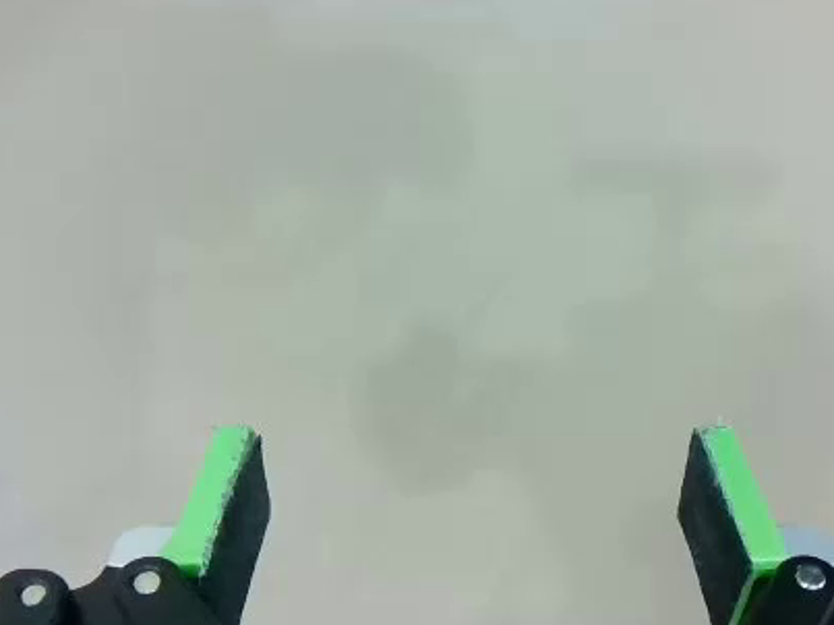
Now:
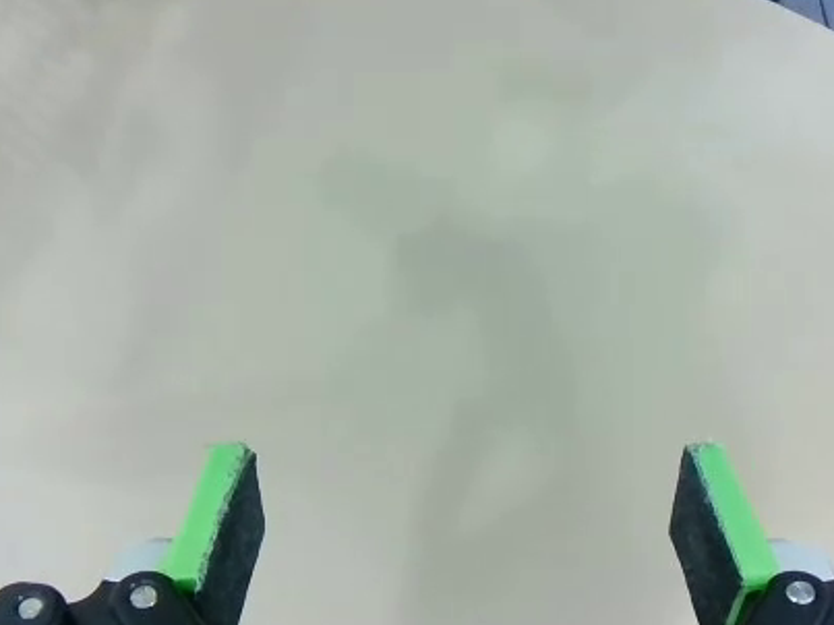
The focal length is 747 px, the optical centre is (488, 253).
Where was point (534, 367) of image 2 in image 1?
[422, 406]
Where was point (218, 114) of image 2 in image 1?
out of view
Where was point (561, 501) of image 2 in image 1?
[371, 615]
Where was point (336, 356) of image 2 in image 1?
[145, 252]
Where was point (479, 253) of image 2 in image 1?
[419, 202]
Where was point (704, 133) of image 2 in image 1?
[818, 192]
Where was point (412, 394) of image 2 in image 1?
[224, 358]
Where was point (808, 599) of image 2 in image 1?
on the gripper
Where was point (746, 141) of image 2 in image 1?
out of view
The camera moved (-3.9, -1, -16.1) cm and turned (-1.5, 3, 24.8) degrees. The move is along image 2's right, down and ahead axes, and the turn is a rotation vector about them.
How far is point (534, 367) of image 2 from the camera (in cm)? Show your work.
Match in image 1: (422, 406)
Lens distortion: small
Corrected for the turn = (422, 406) rotated by (1.5, -3, -24.8) degrees = (450, 409)
Parallax in x = 450 - 534 = -84 px
Pixels from centre = 450 - 488 = -38 px
Depth = (focal length * move right - pixels from centre * move ahead) / parallax = (747 * (-3.9) - (-38) * (-16.1)) / (-84) = (-2913.3 - 611.8) / (-84) = -3525.1 / (-84) = 42.0 cm
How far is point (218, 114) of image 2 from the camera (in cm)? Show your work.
Match in image 1: out of view, so can't triangulate
Estimated depth ~ 40.3 cm
